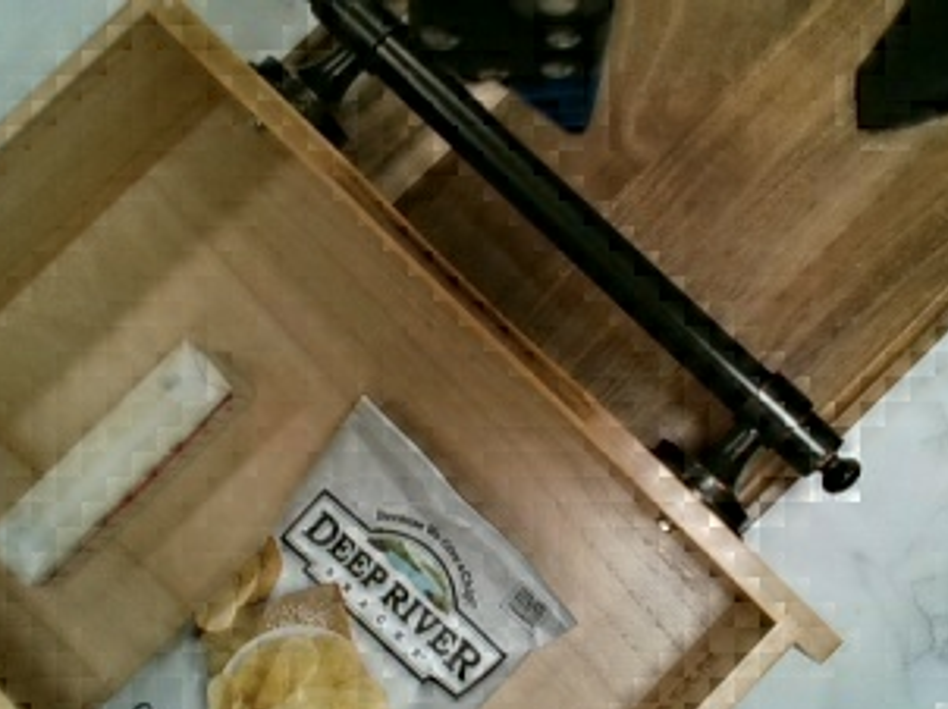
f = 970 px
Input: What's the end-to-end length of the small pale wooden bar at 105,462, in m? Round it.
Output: 0.12 metres
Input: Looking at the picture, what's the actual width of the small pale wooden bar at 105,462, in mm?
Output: 28 millimetres
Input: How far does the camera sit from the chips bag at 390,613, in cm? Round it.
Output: 39 centimetres
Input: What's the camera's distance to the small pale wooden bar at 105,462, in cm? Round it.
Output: 40 centimetres
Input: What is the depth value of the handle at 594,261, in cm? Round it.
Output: 38 centimetres
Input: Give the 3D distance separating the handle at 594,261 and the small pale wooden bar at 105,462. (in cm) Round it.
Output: 22 centimetres
